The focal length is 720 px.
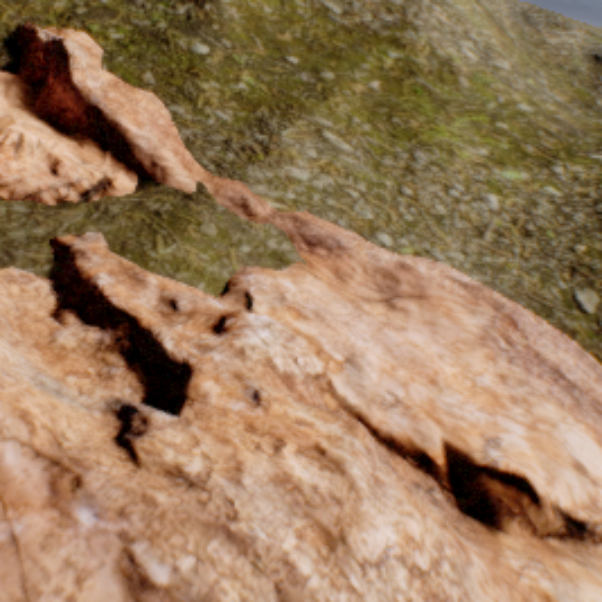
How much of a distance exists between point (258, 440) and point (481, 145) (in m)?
33.2

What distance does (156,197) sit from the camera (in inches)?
1292

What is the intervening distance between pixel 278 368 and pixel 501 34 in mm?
55789

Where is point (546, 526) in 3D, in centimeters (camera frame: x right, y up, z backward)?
(703, -638, -2394)

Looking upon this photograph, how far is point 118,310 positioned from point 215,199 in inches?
441

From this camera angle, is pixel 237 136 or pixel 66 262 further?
pixel 237 136

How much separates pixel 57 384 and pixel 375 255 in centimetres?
1773

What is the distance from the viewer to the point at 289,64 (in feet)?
155

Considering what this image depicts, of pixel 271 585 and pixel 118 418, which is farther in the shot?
pixel 118 418

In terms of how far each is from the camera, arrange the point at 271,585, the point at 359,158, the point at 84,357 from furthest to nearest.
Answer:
the point at 359,158 → the point at 84,357 → the point at 271,585

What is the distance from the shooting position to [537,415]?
27.5m

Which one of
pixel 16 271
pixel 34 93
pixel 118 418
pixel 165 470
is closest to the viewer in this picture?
pixel 165 470

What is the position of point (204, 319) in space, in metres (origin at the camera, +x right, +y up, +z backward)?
(-3.41, -0.50, -24.89)

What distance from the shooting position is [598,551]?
24.4 metres

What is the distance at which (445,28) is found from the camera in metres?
59.6

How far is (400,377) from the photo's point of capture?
2660 centimetres

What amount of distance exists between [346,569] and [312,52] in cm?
4005

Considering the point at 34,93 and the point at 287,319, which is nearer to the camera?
the point at 287,319

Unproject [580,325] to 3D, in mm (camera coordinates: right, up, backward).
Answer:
(12834, -797, -36681)

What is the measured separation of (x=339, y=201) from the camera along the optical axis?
3714 centimetres

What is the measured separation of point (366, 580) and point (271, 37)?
41.1 m

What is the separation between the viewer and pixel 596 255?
40.5m

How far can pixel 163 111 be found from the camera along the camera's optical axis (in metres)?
38.8
